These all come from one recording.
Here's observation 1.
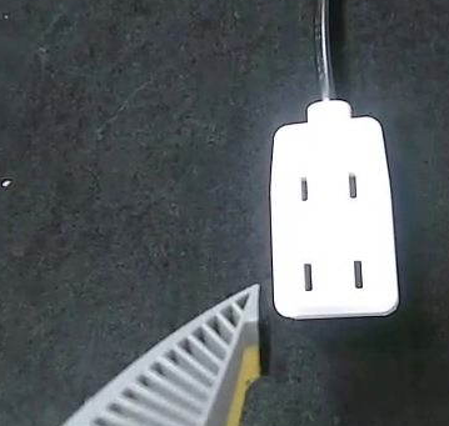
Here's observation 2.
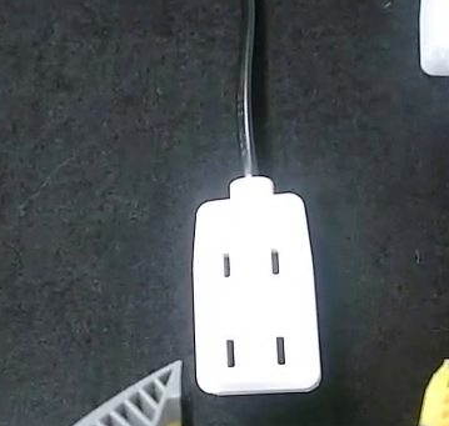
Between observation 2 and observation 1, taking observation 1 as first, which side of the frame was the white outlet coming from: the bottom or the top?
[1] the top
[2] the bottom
1
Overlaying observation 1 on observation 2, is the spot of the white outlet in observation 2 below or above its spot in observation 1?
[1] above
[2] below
2
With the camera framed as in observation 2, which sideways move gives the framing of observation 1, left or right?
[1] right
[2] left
2
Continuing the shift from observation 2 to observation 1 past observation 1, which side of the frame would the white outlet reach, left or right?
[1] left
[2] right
2
